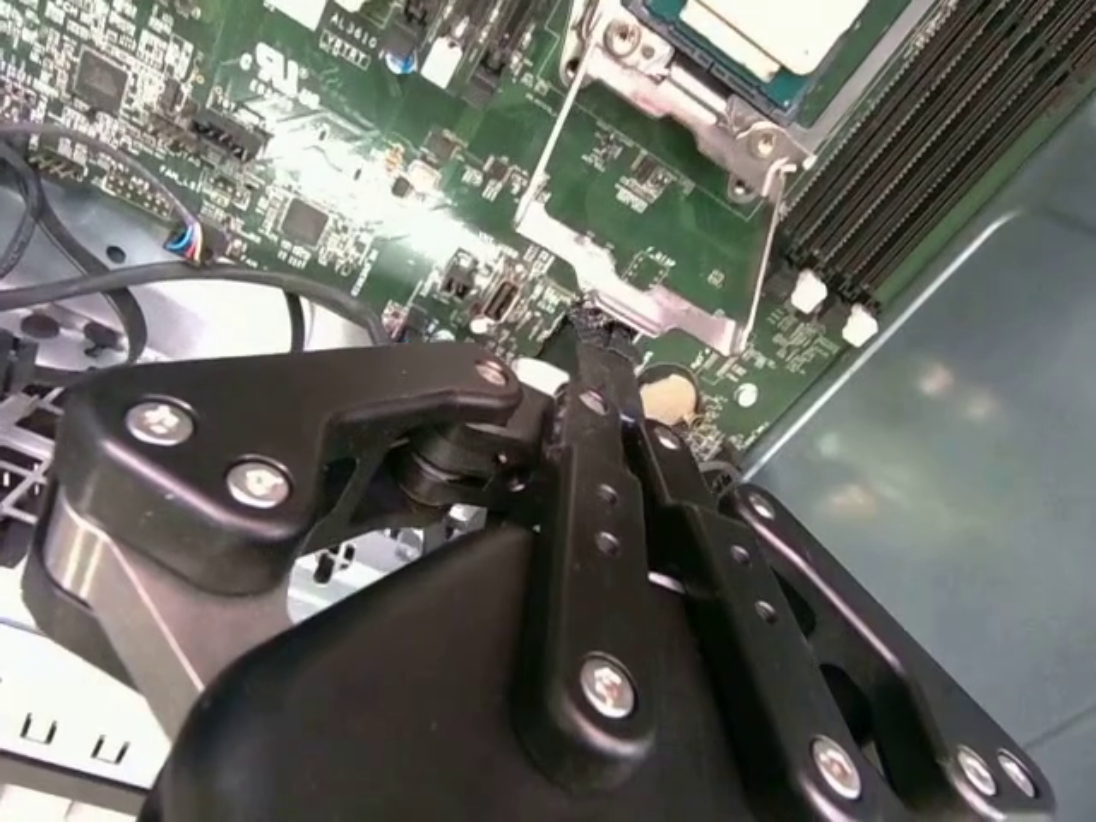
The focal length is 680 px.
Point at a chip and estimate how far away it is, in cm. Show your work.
Location: (100, 81)
Edges: (92, 109), (107, 59)
Apparent span = √((107 - 92)² + (109 - 59)²) = 52 px
True span ≈ 1.3 cm
Distance = focal length · true span / apparent span = 680 · 1.3 / 52 = 17.0 cm
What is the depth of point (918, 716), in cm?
8.8
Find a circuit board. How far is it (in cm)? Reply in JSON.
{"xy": [386, 184], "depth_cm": 18.8}
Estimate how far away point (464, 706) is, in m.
0.062
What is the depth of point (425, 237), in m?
0.196
